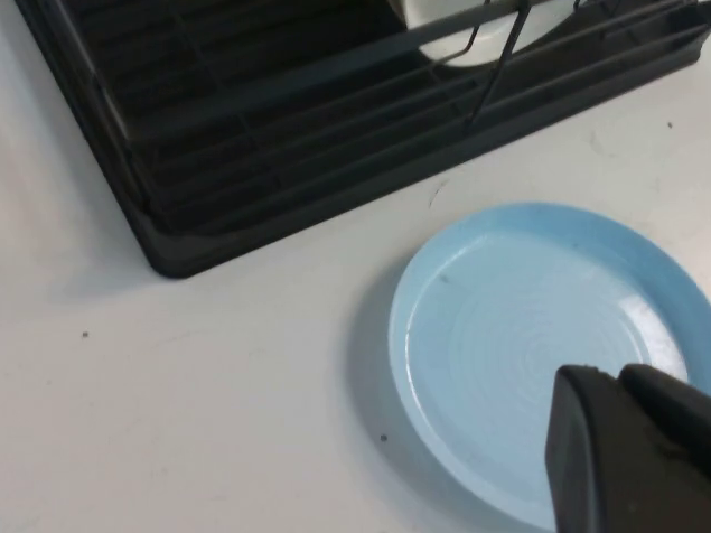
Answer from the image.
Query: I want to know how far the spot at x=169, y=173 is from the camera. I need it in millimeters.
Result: Roughly 397 mm
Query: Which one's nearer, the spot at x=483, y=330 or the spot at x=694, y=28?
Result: The spot at x=483, y=330
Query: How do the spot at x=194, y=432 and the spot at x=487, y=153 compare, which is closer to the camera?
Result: The spot at x=194, y=432
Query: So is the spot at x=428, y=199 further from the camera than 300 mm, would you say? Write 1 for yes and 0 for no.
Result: 1
